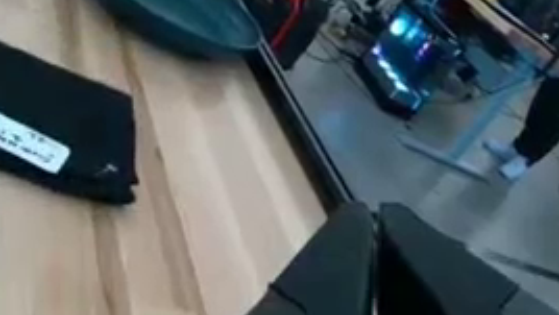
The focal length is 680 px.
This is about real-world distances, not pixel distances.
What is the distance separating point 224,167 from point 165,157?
2.00 inches

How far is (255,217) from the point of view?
0.460 meters

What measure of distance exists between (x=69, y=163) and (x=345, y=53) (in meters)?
3.317

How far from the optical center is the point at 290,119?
2.000 feet

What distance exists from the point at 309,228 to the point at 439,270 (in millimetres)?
417

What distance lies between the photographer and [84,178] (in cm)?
38.3

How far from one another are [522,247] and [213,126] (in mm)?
2700

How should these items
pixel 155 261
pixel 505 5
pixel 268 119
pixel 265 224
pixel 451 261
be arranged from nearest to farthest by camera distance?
1. pixel 451 261
2. pixel 155 261
3. pixel 265 224
4. pixel 268 119
5. pixel 505 5

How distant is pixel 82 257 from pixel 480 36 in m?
3.299

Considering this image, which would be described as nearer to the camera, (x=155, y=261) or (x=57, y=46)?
(x=155, y=261)

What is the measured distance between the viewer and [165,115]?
0.505 m

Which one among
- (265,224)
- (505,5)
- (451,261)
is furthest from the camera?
(505,5)

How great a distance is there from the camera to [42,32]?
496mm

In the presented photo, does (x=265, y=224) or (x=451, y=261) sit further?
(x=265, y=224)

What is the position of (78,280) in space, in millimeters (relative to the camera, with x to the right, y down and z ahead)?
(-95, 58, 324)

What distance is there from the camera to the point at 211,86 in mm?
595

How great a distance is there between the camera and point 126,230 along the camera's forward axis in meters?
0.373

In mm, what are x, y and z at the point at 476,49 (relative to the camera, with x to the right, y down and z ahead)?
(1019, -562, 3411)

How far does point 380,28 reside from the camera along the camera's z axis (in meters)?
3.554

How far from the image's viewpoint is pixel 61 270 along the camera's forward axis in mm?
323

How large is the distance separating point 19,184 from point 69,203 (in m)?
0.027

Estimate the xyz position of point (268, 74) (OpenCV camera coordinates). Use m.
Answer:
(-0.010, -0.083, 0.660)
